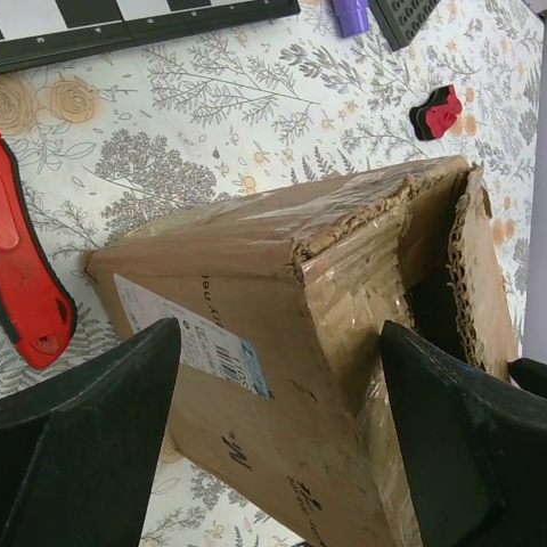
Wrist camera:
the smooth paper label at 213,350 lateral side vs the fingertips: left
lateral correction for the red-and-black cutter at 35,310: left
remaining stroke from the fingertips to the purple marker at 350,19: 0.366 m
side offset from the jaws to the purple marker at 350,19: 0.061 m to the right
fingertips to the red-and-black cutter at 35,310 along approach axis: 0.066 m
axial distance tip to the smooth paper label at 213,350: 0.014 m
